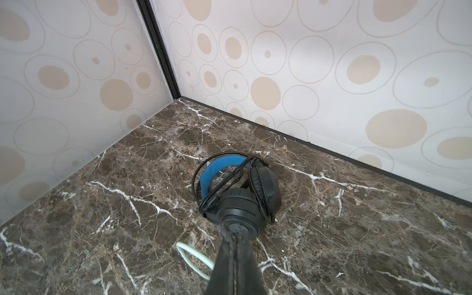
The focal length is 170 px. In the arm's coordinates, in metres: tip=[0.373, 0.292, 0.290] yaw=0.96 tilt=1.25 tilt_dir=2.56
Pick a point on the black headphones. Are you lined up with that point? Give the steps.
Black headphones: pixel (240, 204)
Where the gripper would land if lowered straight down: below the picture
Gap right in the picture ≈ -0.004 m
Gap up in the picture ≈ 0.107 m
Picture right, in the arm's axes = (cos(yaw), sin(yaw)) = (cos(0.96), sin(0.96)) = (0.574, 0.819)
Picture up, in the arm's axes = (-sin(yaw), cos(yaw)) = (-0.819, 0.574)
Move = gap right × picture right + gap up × picture up = -0.004 × (0.574, 0.819) + 0.107 × (-0.819, 0.574) = (-0.090, 0.058) m
New position = tip + move = (0.373, 0.292) + (-0.090, 0.058) = (0.283, 0.350) m
Length of the move = √((-0.090)² + 0.058²) = 0.107 m
Lined up (within 0.02 m)? 0.107 ≥ 0.02, so no
